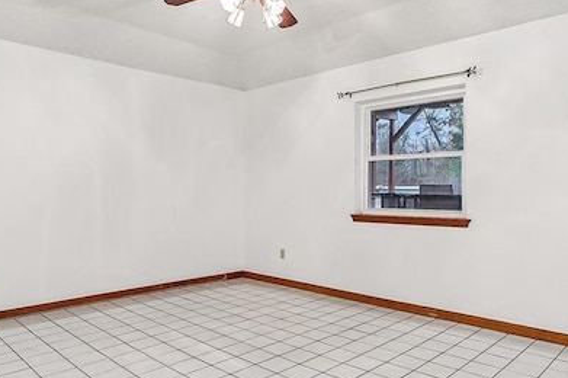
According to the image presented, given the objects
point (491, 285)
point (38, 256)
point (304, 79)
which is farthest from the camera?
point (304, 79)

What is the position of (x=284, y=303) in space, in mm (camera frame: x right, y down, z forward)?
(10, 1095, 4189)

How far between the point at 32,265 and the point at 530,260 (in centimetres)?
401

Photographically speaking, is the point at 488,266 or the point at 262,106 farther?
the point at 262,106

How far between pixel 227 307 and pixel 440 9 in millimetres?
3039

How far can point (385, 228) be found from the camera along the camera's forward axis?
13.1ft

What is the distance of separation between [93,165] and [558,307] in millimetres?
4052

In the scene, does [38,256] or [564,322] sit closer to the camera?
[564,322]

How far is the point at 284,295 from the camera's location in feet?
14.7

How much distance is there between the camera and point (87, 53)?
13.5ft

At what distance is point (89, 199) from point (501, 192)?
11.8 feet

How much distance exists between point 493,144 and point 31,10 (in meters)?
3.63

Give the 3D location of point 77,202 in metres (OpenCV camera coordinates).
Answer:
(-1.88, 0.13, 4.15)

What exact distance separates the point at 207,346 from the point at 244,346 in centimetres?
26

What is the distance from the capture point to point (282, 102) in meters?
5.00

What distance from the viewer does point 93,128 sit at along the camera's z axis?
4263mm

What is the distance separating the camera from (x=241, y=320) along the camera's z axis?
3637 millimetres

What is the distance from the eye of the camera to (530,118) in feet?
10.2

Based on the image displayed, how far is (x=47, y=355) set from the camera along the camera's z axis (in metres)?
2.89

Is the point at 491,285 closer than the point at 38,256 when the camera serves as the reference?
Yes

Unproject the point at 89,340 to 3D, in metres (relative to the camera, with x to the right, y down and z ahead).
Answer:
(-1.37, 1.08, 3.16)

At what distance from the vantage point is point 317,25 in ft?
12.3

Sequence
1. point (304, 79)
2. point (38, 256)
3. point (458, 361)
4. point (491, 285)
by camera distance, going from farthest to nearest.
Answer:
point (304, 79) → point (38, 256) → point (491, 285) → point (458, 361)
